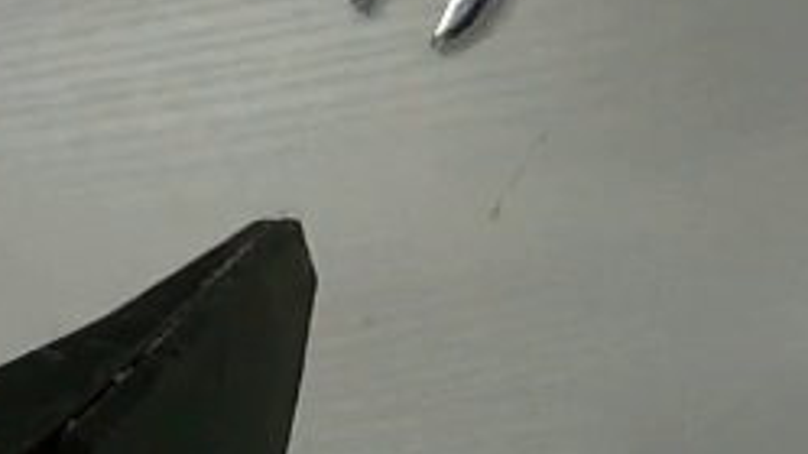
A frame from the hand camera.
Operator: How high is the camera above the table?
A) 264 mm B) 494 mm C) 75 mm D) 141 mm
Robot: A
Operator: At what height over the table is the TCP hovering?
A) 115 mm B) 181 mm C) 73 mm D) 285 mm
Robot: A
